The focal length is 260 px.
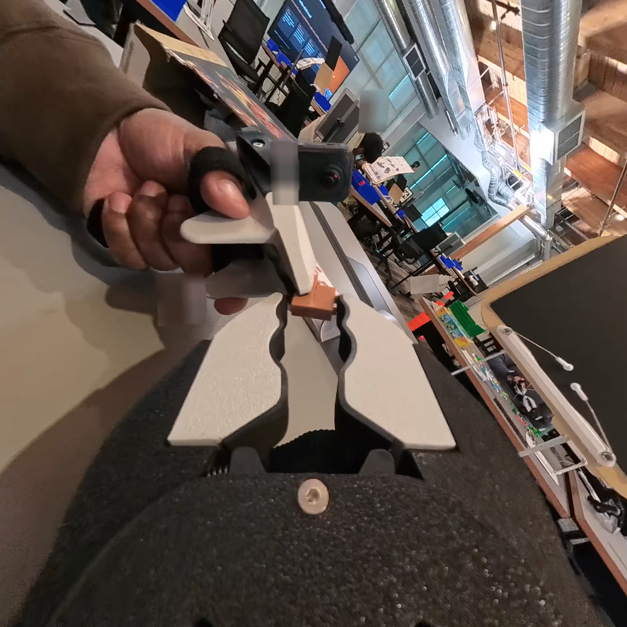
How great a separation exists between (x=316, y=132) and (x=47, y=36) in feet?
6.556

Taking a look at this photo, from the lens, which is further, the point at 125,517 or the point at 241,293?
the point at 241,293

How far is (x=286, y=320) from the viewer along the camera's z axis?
123 mm

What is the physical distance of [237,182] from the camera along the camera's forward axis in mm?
142

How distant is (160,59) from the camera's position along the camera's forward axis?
354mm

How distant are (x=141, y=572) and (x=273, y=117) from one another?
2.271 feet

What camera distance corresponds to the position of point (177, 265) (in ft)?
0.597

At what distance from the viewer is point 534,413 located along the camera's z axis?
175.3 cm

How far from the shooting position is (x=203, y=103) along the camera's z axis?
0.459 m

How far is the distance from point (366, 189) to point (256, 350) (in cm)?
249.3

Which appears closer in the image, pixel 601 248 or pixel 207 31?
pixel 601 248

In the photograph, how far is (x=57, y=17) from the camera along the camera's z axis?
15.7 cm

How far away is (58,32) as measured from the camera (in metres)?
0.154

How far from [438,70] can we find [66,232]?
7044mm

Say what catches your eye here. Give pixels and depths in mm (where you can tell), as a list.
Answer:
- printed cardboard box (217, 81)
- grey slab (349, 261): 606 mm
- flat brown brick (313, 303): 125 mm

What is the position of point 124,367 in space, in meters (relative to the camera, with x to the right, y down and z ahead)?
(-0.116, 0.033, 0.161)

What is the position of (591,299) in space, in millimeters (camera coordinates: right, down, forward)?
(424, -22, 402)

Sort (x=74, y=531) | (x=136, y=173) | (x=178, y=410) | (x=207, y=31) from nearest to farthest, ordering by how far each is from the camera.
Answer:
1. (x=74, y=531)
2. (x=178, y=410)
3. (x=136, y=173)
4. (x=207, y=31)
